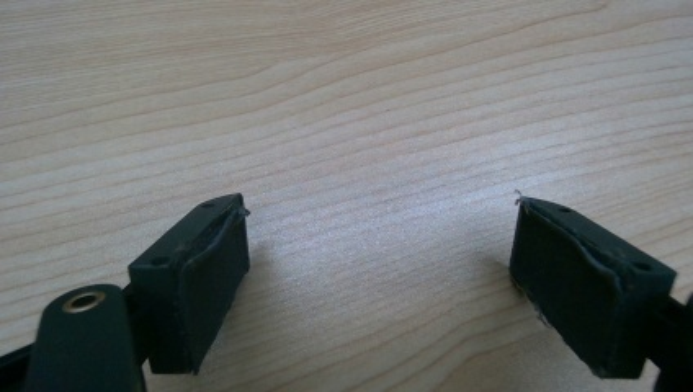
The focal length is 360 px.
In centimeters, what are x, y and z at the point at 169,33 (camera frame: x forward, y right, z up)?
(15.3, -7.7, 7.1)

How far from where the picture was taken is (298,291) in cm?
10.7

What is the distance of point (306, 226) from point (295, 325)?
0.031 m

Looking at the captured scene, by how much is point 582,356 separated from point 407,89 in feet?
0.353

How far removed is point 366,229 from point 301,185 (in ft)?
0.089

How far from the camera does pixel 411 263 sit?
11.2 centimetres

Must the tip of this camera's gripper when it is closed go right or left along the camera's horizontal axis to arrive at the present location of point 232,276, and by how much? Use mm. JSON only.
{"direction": "left", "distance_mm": 37}

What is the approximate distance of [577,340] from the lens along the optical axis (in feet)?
0.224

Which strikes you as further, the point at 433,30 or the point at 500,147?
the point at 433,30

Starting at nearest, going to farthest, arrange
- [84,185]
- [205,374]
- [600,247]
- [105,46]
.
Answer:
[600,247], [205,374], [84,185], [105,46]

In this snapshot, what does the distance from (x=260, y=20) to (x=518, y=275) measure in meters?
0.146

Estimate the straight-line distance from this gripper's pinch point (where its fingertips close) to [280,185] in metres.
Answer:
0.035

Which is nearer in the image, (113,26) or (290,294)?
(290,294)

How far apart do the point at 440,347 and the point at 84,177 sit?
12.8cm

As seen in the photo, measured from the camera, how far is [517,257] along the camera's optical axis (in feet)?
0.324

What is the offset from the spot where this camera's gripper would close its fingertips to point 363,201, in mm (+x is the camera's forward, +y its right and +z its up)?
(7, -4, 6)

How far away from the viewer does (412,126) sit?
5.30 inches

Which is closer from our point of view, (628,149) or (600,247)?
(600,247)

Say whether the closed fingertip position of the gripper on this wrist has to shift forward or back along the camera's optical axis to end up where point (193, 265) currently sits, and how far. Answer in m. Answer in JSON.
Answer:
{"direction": "back", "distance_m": 0.045}

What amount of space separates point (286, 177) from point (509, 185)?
7.8cm

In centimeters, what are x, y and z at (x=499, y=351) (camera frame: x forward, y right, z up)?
(10.1, 4.4, -4.4)

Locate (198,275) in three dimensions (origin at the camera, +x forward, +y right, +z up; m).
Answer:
(0.070, -0.029, -0.016)

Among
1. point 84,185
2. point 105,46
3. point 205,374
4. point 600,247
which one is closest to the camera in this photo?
point 600,247

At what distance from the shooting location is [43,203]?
0.116 meters

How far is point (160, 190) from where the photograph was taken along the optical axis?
119 mm

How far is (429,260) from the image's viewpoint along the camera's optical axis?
11.2 cm

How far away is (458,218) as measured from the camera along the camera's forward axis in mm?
119
